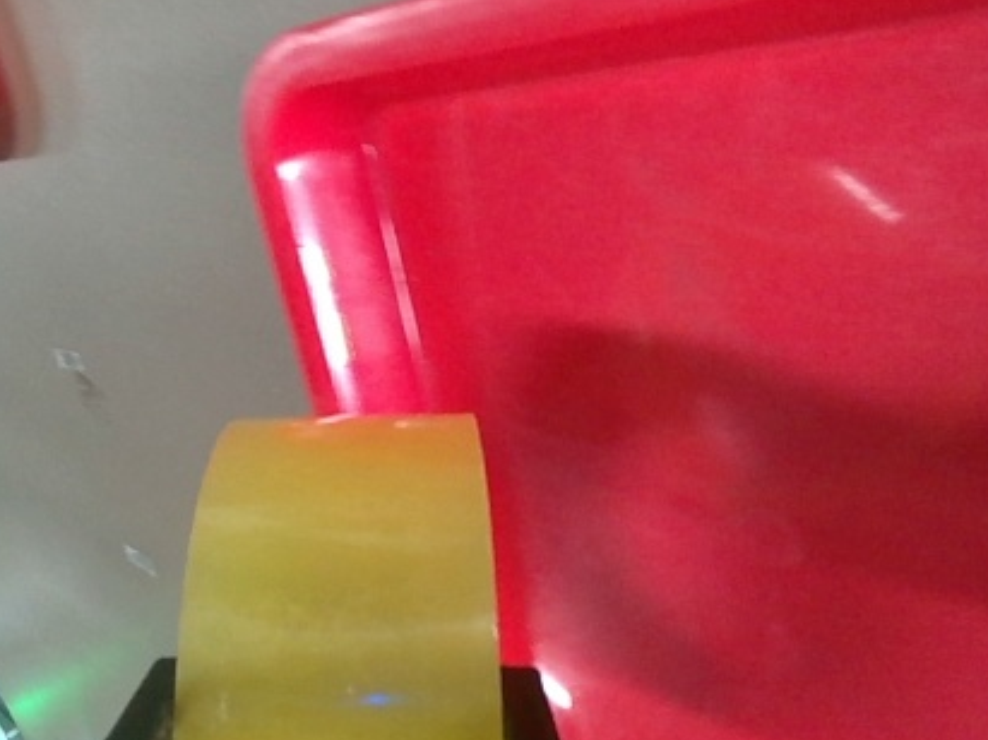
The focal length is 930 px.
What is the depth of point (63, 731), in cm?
92.5
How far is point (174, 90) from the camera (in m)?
0.333
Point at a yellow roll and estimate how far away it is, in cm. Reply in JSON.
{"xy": [340, 664], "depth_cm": 13.7}
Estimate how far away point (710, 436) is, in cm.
22.6
